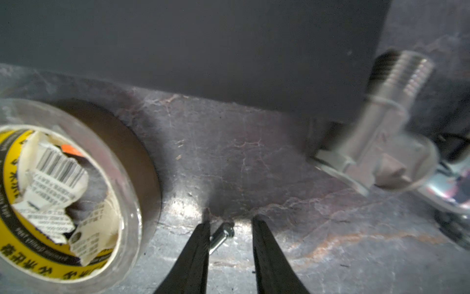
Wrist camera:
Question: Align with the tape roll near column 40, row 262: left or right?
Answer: For the tape roll near column 40, row 262, it's left.

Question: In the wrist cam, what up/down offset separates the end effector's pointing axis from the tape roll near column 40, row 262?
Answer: Estimate: 1.1 cm down.

